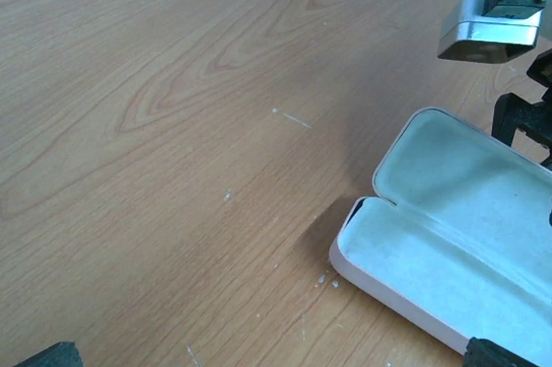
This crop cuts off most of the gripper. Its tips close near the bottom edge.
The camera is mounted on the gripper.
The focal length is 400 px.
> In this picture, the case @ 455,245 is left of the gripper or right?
right
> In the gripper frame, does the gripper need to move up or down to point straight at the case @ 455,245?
down
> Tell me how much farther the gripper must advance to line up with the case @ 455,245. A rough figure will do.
0.16m
